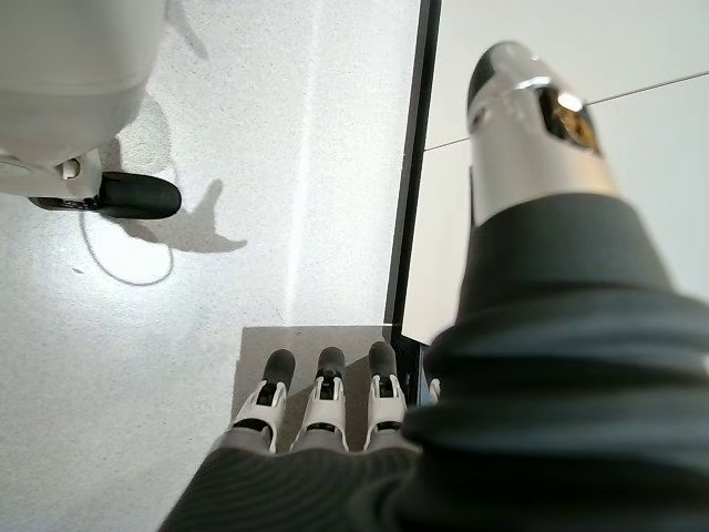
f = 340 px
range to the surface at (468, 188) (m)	0.63
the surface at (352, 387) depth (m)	0.79
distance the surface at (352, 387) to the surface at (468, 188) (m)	0.50
